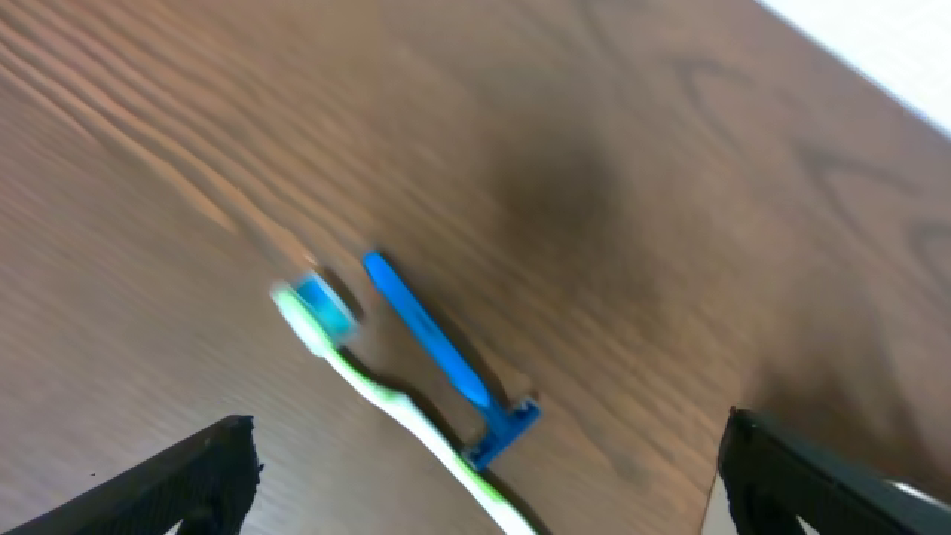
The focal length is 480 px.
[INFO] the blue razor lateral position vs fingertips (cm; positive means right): +1.4
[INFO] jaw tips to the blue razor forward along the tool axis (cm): 10.2
